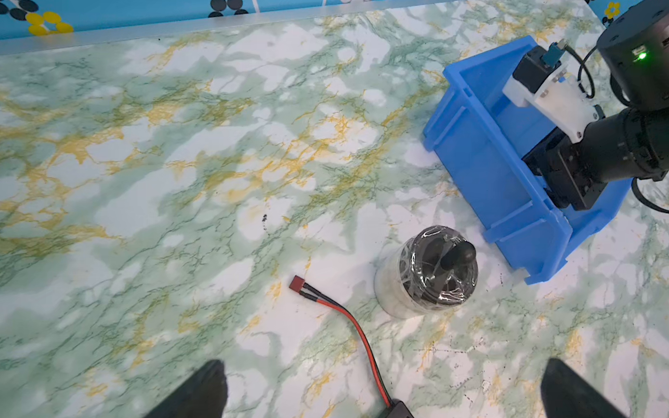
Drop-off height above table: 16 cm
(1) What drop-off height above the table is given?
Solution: The drop-off height given is 16 cm.
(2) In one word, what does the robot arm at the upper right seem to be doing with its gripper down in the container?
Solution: Grasping
(3) For this image, is the bin at (491, 161) less than 21 centimeters away from the camera?
Solution: no
(4) I need to know: is the spot at (430, 272) over 40 centimeters from the camera?
Solution: no
(5) Using depth, how far is the spot at (430, 272) from the spot at (531, 6)? A rough figure will do.
Solution: Roughly 64 centimeters in a straight line.
(6) From the camera's viewpoint, is the spot at (147, 44) closer in than the spot at (413, 304)?
Solution: no
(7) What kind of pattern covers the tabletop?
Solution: It has a marble-like pattern with green-grey and yellow veins on white.
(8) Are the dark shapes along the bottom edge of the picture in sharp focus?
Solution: No, the dark shapes at the bottom edge look blurry.
